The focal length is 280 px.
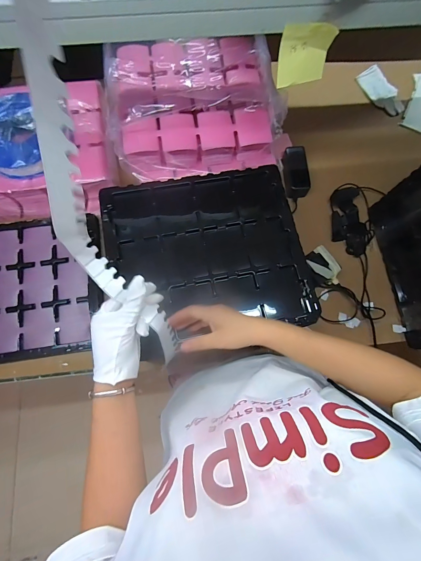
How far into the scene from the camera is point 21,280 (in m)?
0.681

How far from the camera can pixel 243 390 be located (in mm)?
382

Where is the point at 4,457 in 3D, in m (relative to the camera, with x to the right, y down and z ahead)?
(-0.897, 0.772, 1.236)

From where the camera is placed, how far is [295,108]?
967mm

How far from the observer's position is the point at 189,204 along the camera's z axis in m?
0.579

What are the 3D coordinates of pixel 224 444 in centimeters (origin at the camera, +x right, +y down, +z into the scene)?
(1.2, 15.1, 26.1)

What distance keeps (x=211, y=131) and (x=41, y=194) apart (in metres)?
0.418

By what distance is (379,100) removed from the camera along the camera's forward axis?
83.2 cm

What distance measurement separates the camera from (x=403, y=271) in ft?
2.215

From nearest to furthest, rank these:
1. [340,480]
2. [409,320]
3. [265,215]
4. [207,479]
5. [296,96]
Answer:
[340,480] < [207,479] < [265,215] < [409,320] < [296,96]

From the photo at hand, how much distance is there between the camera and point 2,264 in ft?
2.243

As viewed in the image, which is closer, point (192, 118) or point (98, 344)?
point (98, 344)

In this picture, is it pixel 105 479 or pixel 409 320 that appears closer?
pixel 105 479

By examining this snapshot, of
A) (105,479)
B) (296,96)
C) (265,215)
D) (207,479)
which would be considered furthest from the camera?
(296,96)

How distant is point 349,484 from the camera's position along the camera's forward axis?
0.684 ft

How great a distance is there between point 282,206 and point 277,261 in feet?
0.394

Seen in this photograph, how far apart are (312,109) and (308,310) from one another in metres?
0.775

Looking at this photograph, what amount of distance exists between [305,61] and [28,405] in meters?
1.579

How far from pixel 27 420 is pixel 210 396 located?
1301 millimetres

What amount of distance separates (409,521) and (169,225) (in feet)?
1.649

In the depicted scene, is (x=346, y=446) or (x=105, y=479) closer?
(x=346, y=446)

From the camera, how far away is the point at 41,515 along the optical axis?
123.0 centimetres

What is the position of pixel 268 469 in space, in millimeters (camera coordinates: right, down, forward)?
(47, 154, 232)
